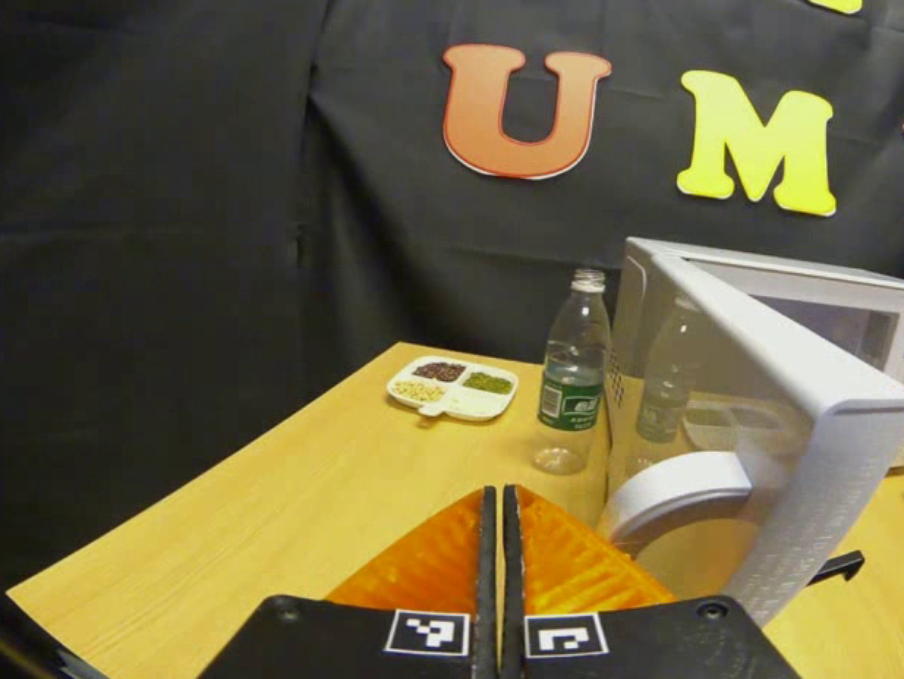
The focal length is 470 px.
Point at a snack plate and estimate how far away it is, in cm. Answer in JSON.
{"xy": [450, 386], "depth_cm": 55.9}
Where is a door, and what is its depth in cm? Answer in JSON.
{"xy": [808, 433], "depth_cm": 8.9}
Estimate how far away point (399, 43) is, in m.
0.756
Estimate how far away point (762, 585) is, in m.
0.098
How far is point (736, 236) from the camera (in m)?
0.786
